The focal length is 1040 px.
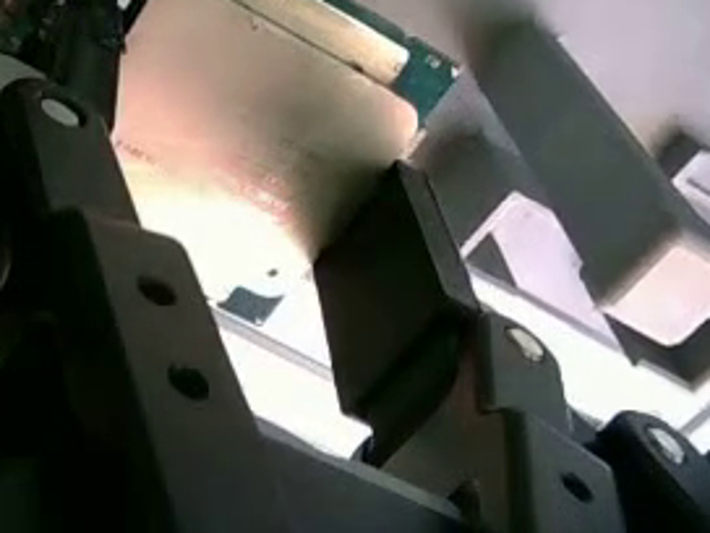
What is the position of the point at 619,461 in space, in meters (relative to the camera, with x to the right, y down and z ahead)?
(0.028, 0.021, 0.121)

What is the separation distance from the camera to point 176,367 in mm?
82

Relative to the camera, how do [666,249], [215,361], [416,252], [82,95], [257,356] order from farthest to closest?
[257,356] > [666,249] > [416,252] > [82,95] > [215,361]

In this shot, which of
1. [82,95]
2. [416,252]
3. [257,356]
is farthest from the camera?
[257,356]

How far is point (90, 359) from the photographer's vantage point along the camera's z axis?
81 mm

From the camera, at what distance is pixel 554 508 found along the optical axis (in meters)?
0.097

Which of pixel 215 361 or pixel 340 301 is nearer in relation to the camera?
pixel 215 361

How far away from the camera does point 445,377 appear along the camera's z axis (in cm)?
13.0

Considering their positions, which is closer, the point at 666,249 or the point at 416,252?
the point at 416,252

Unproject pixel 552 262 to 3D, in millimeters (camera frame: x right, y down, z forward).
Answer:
(78, -2, 440)

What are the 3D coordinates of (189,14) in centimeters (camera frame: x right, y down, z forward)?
(-2.2, -3.4, 13.5)

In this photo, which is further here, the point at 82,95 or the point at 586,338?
the point at 586,338

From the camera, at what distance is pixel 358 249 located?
0.154 meters

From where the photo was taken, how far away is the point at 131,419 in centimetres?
7.5

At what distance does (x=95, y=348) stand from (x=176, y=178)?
0.071m

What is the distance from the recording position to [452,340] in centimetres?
13.2

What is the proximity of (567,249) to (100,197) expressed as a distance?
354 mm

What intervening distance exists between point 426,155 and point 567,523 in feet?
1.028

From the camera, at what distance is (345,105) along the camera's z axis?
147 millimetres

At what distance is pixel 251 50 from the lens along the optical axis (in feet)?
0.457

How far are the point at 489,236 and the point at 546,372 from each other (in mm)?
292

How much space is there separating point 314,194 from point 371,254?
13mm

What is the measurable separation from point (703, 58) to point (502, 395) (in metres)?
0.314
